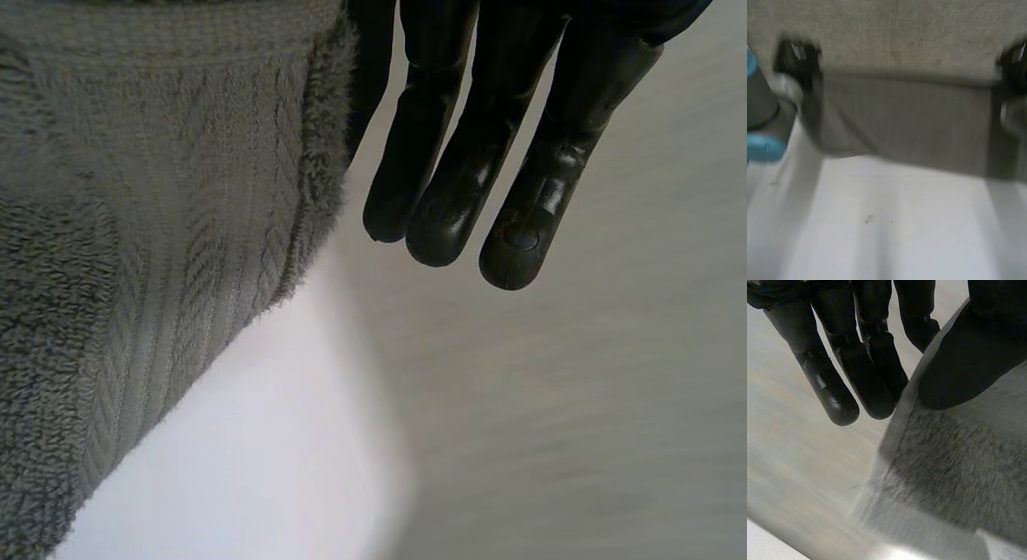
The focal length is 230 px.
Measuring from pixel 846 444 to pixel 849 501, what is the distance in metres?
0.141

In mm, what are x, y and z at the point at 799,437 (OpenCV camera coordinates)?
(-200, 40, 545)

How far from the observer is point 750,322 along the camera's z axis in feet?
1.702

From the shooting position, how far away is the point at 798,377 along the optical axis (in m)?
0.534

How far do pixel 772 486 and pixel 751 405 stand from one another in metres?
0.190

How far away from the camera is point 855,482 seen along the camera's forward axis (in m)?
0.561

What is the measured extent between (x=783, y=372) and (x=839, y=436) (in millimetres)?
192

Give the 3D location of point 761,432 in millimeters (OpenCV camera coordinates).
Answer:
(-281, 28, 536)

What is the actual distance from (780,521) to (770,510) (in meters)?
0.036

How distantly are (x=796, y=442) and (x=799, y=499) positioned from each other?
0.136 meters

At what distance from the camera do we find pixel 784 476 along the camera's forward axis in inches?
21.53

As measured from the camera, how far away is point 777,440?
54.0cm

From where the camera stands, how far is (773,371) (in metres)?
0.529

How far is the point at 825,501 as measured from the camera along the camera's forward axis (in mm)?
558

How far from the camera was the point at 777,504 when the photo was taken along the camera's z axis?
549 mm

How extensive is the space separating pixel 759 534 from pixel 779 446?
0.637ft

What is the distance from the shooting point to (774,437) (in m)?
0.539

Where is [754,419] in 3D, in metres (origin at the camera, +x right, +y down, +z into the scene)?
(-0.295, -0.001, 0.532)
